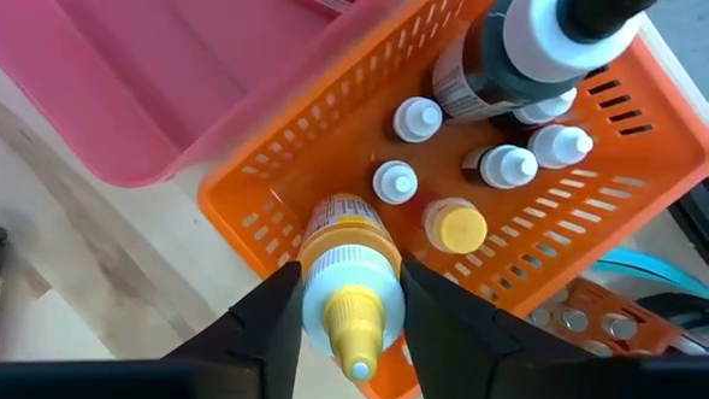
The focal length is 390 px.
Where is the orange basket at (299, 192) left-right relative to the gripper fingers, and how far, in centimeters? Roughly is fine. I'd say 2 cm to the left.
depth of the orange basket at (299, 192)
(Unit: centimeters) Roughly is fine. It's 19 cm away.
